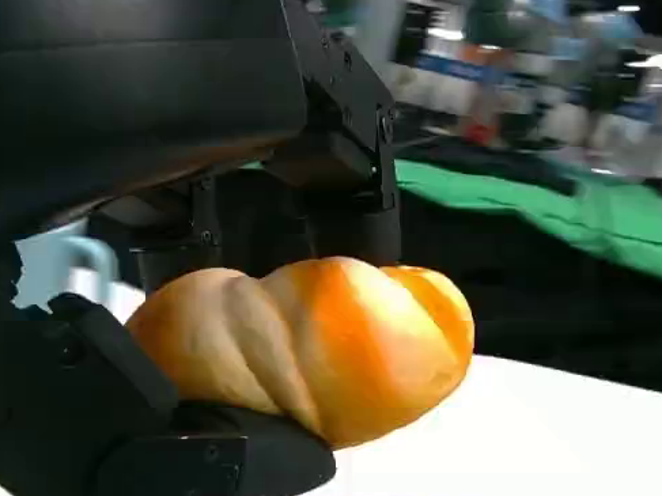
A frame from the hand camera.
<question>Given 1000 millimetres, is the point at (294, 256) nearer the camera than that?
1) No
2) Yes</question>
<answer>2) Yes</answer>
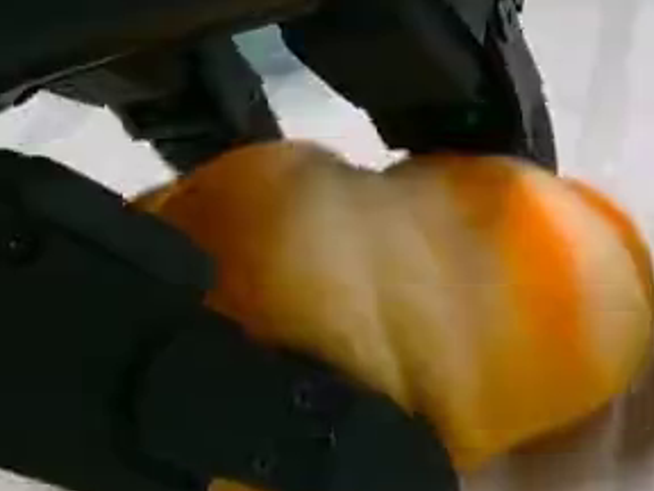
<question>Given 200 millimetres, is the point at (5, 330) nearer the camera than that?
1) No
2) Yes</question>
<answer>2) Yes</answer>
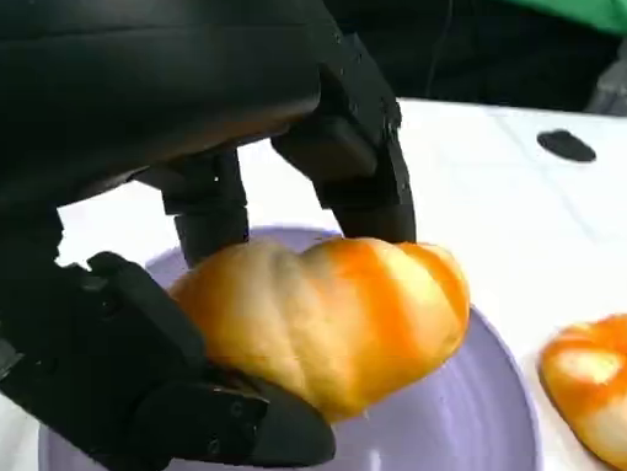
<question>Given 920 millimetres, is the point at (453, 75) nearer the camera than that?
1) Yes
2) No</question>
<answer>1) Yes</answer>
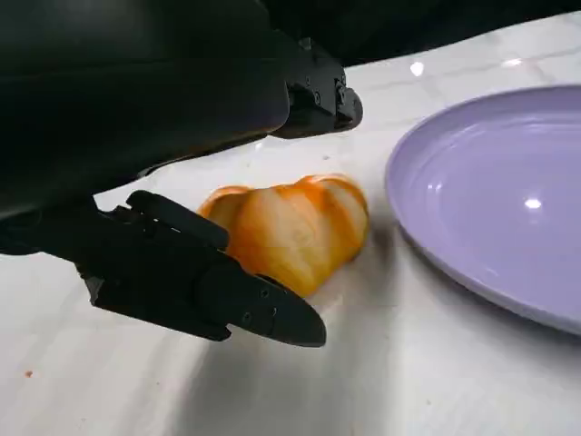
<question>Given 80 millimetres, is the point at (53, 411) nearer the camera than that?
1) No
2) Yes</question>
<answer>1) No</answer>
